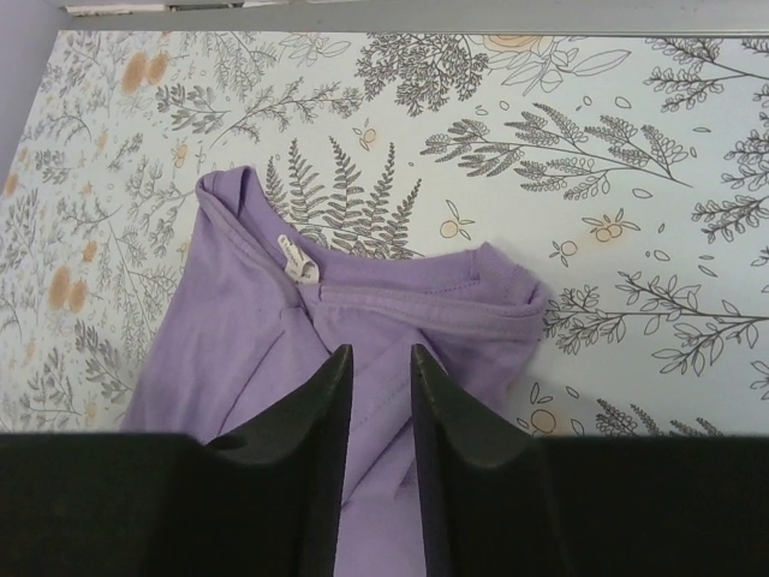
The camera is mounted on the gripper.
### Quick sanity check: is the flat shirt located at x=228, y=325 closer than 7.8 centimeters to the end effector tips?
Nope.

